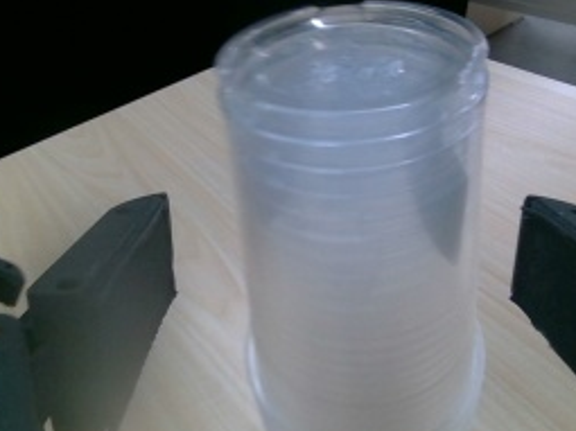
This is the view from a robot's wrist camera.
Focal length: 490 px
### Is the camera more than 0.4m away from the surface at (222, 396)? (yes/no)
No.

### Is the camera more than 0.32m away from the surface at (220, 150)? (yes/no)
Yes.

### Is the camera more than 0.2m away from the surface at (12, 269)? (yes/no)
Yes.

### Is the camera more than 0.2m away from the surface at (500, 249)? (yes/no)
Yes.

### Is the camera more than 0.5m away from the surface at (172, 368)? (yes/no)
No.

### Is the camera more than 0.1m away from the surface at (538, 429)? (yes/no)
Yes.

